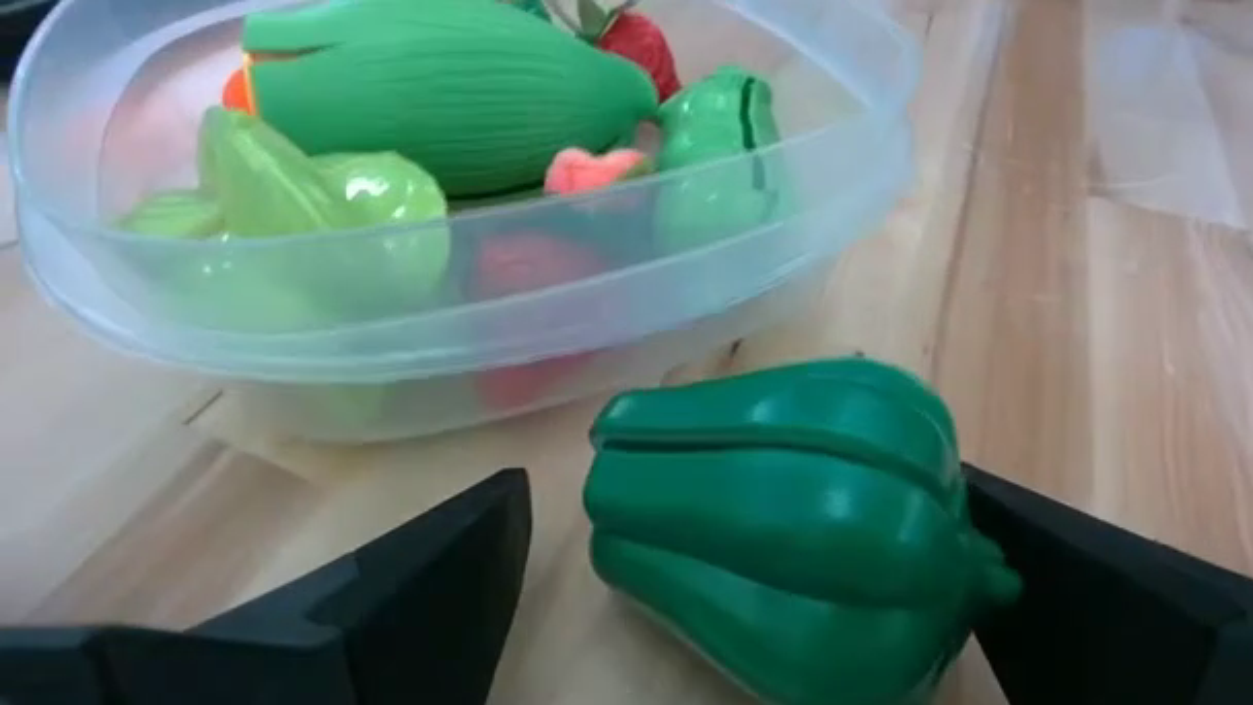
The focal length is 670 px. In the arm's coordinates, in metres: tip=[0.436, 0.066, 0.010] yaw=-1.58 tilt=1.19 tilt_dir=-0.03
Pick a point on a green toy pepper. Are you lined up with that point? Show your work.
Green toy pepper: at (773, 539)
Going straight down, the gripper lands at: (728, 495)
Error right in the image ≈ 0.002 m
Error up in the image ≈ -0.023 m
Image right, in the arm's axes = (cos(yaw), sin(yaw)) = (cos(-1.58), sin(-1.58)) = (-0.009, -1.000)
Image up, in the arm's axes = (-sin(yaw), cos(yaw)) = (1.000, -0.009)
Move = error right × image right + error up × image up = 0.002 × (-0.009, -1.000) + (-0.023) × (1.000, -0.009) = (-0.023, -0.002) m
New position = tip + move = (0.436, 0.066) + (-0.023, -0.002) = (0.413, 0.064) m
Length of the move = √((-0.023)² + (-0.002)²) = 0.023 m
Lined up (within 0.02 m)? 0.023 ≥ 0.02, so no
